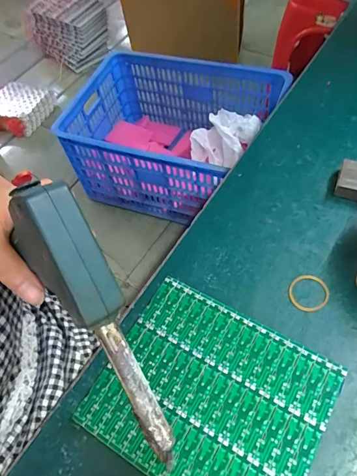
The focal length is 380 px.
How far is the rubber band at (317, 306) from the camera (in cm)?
30.9
